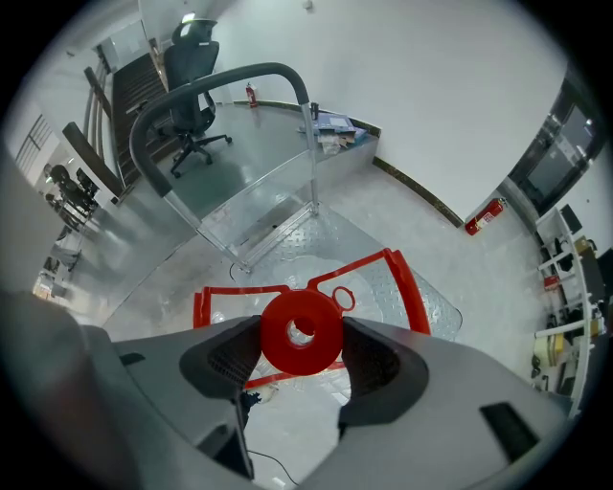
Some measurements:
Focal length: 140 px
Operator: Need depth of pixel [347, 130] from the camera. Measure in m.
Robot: ~0.885 metres
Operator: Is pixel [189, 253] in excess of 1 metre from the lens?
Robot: No
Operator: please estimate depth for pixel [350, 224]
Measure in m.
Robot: ~0.750 metres
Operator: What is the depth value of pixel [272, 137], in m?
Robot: ~1.142 metres
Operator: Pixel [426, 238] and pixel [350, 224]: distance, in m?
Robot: ~0.665 metres
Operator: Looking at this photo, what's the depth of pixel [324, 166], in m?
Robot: ~0.897 metres
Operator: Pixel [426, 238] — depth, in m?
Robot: ~0.879 metres
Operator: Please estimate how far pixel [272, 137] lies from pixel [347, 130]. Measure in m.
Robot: ~0.688 metres
